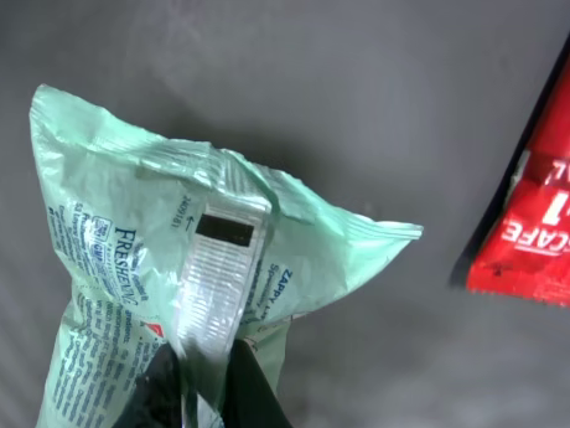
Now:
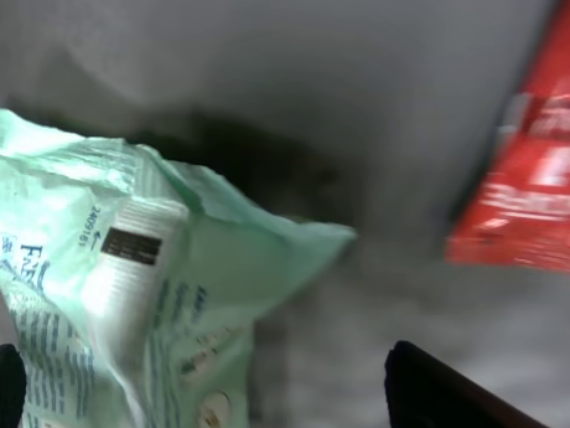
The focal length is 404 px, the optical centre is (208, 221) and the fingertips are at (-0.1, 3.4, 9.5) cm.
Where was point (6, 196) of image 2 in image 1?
[100, 184]
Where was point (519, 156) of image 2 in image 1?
[531, 199]
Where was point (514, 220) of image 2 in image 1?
[521, 253]
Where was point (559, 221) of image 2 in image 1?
[555, 256]
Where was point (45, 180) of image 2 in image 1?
[136, 172]
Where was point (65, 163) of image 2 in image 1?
[154, 159]
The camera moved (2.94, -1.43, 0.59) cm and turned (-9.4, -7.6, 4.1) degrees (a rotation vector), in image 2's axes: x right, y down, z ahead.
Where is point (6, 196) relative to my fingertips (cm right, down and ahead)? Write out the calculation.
In image 1: (100, 184)
Lens distortion: small
With the camera's turn undone = (100, 184) rotated by (9.4, 7.6, -4.1) degrees = (149, 123)
Shift in x = 149 - 6 = 143 px
Pixels from centre = 149 - 208 = -59 px
Depth = (focal length * move right - pixels from centre * move ahead) / shift = (404 * 2.94 - (-59) * 0.59) / 143 = (1187.76 - (-34.81)) / 143 = 1222.57 / 143 = 8.5 cm
Right of the camera = (x - centre x) * depth / focal length = (6 - 208) * 8.5 / 404 = -4.2 cm
Down from the camera = (y - centre y) * depth / focal length = (196 - 221) * 8.5 / 404 = -0.5 cm
Offset = (right, down, depth) - fingertips = (-4.2, -0.5, 8.5) - (-0.1, 3.4, 9.5) = (-4.1, -3.9, -1.0) cm
Would the fingertips close on that exact spot? no
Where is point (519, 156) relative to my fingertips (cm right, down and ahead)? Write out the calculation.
In image 1: (531, 199)
Lens distortion: small
With the camera's turn undone = (531, 199) rotated by (9.4, 7.6, -4.1) degrees = (637, 94)
Shift in x = 637 - 519 = 118 px
Pixels from centre = 637 - 208 = 429 px
Depth = (focal length * move right - pixels from centre * move ahead) / shift = (404 * 2.94 - 429 * 0.59) / 118 = (1187.76 - 253.11) / 118 = 934.65 / 118 = 7.9 cm
Right of the camera = (x - centre x) * depth / focal length = (519 - 208) * 7.9 / 404 = 6.1 cm
Down from the camera = (y - centre y) * depth / focal length = (156 - 221) * 7.9 / 404 = -1.3 cm
Offset = (right, down, depth) - fingertips = (6.1, -1.3, 7.9) - (-0.1, 3.4, 9.5) = (6.2, -4.7, -1.6) cm
Would the fingertips close on that exact spot? no
